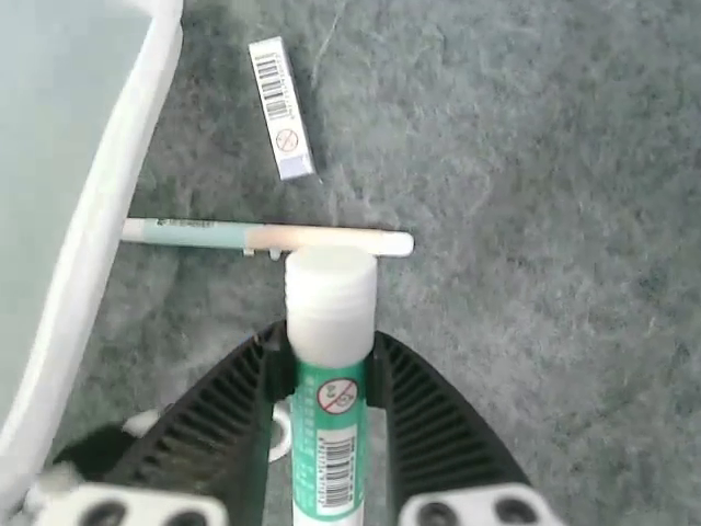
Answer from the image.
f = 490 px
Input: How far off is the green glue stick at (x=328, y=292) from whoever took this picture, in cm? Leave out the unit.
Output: 11.1
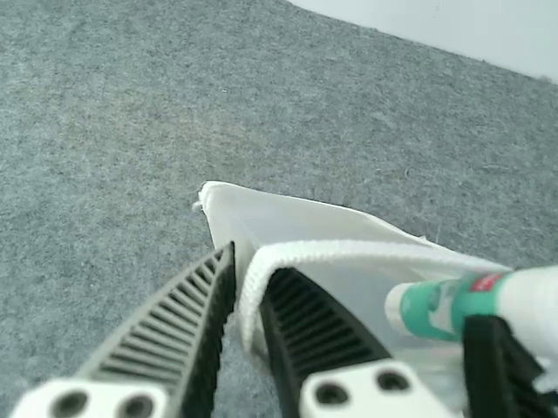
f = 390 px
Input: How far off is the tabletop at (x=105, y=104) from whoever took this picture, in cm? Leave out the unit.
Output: 44.0
